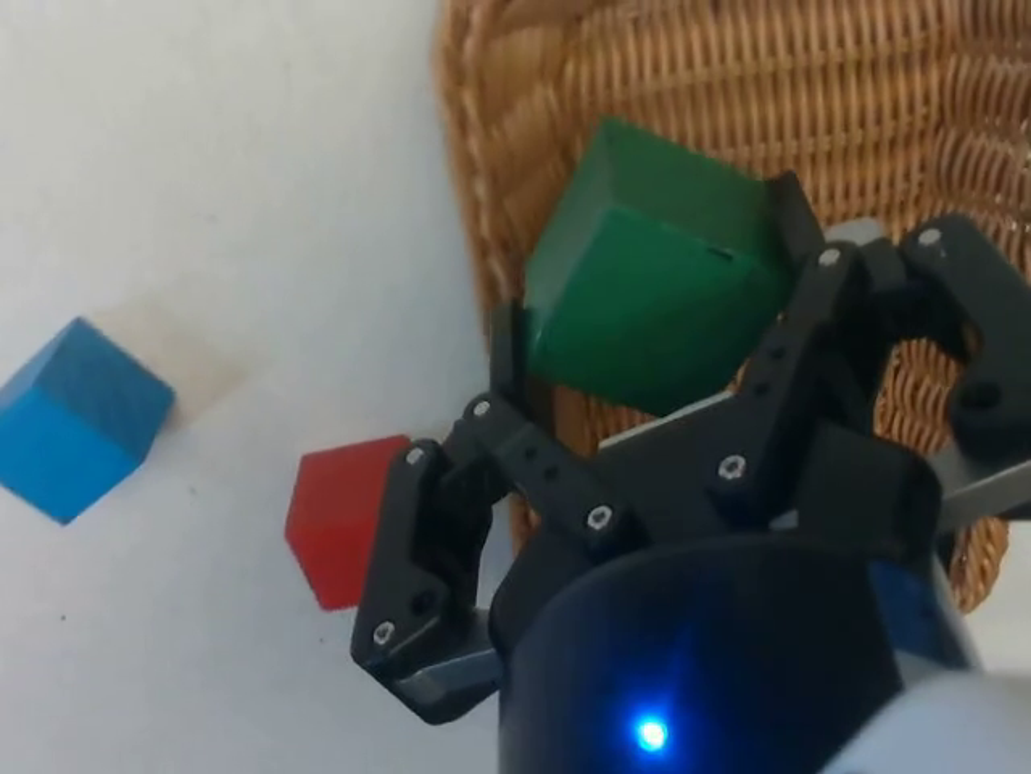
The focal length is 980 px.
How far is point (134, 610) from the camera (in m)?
0.493
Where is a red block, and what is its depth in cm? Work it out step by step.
Position in the image: (339, 491)
Edges: (311, 587), (358, 443)
Apparent span = sqrt((358 - 311)^2 + (587 - 443)^2) = 151 px
True span: about 6.5 cm
Depth = focal length * true span / apparent span = 980 * 6.5 / 151 = 42.2 cm
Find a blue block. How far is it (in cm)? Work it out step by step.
Position in the image: (84, 410)
Edges: (17, 493), (126, 354)
Apparent span = sqrt((126 - 17)^2 + (493 - 354)^2) = 177 px
True span: about 6.7 cm
Depth = focal length * true span / apparent span = 980 * 6.7 / 177 = 37.1 cm
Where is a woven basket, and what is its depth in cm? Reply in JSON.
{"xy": [893, 104], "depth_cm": 33.6}
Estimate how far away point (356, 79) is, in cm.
34.2
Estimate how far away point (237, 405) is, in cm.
42.1
